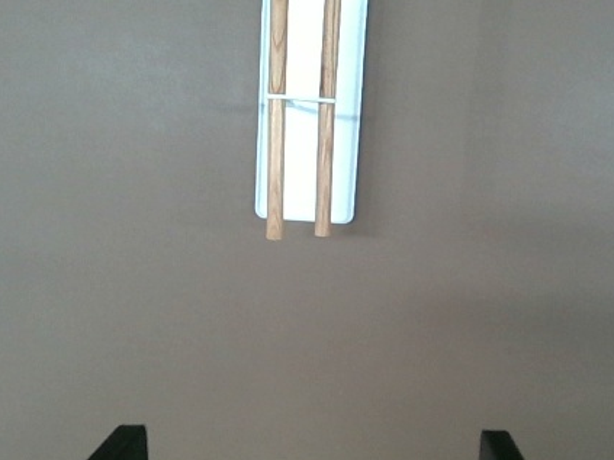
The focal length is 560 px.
**Using depth, how far is the spot at pixel [492, 279] from the spot at pixel [147, 176]? Roughly is fine. Say it as you would aloud.**
thirty-nine centimetres

**What's the camera's distance to the spot at pixel [142, 216]? Roughly is fine. Say it as you would aloud.**
sixty-three centimetres

**Find the depth of the spot at pixel [147, 176]. Roughly is fine. Say it as you would aloud.**
sixty-three centimetres

**So how far away from us is the spot at pixel [309, 248] in this picture? Roughly is fine. Say it as you would aloud.**
sixty-two centimetres

**Give me the depth of the spot at pixel [67, 319]. Roughly is fine. Say it as you would aloud.**
sixty-six centimetres

**At what distance from the camera does the spot at pixel [405, 234] appear? Roughly is fine. Say it as you would aloud.**
sixty centimetres

